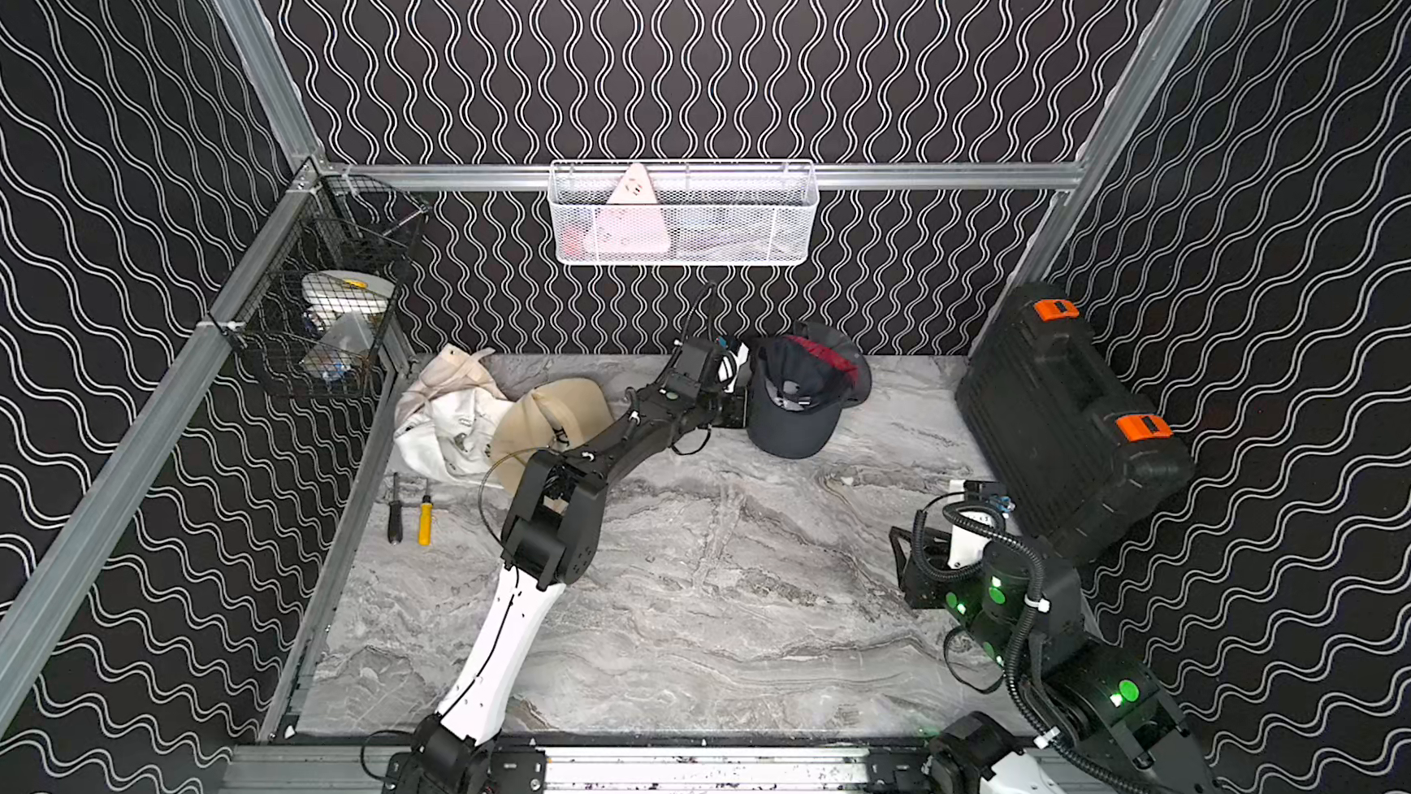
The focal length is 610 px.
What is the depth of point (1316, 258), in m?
0.612
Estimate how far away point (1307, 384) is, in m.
0.616
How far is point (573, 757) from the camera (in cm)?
79.2
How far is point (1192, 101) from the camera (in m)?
0.772
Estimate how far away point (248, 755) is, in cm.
80.0
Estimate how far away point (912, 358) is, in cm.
125.8
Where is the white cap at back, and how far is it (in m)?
(452, 436), 1.047 m
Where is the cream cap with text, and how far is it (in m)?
(452, 369), 1.152 m
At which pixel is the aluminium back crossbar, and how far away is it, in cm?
(331, 171), 92.7 cm
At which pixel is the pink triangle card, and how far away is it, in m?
(631, 222), 0.884 m
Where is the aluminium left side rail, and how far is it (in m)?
(28, 628), 0.491 m
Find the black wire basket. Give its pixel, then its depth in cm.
(319, 316), 84.3 cm
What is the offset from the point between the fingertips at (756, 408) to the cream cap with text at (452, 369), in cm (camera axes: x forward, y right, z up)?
12.3, -55.8, 7.7
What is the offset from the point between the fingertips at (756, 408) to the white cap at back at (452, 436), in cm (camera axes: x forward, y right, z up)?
1.8, -52.2, -4.7
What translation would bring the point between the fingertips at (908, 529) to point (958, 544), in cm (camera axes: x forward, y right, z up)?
-8.4, 1.7, -0.1
